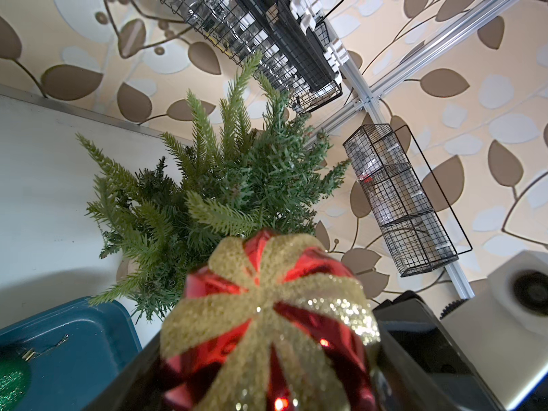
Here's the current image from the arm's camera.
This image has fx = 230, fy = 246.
how far away is the surface at (16, 22) from the camera in this shot
I need it in millimeters. A rough figure will do. Number only. Answer: 322
Compared with the surface at (282, 142), is the surface at (245, 286) closer to the camera? (yes/no) Answer: Yes.
How much distance separates the camera from the surface at (264, 84)? I need it in millimeters. A rough figure will do. Number only. Answer: 236
The surface at (62, 299) — depth? I need it in millimeters. A rough figure will do. Number only. Answer: 322
If I'm looking through this camera, how far away is the surface at (418, 183)? I need it in millimeters. A rough figure will do. Number only. Answer: 633
what depth is the surface at (385, 360) at
I need it in millimeters. A rough figure will do. Number only. Answer: 75
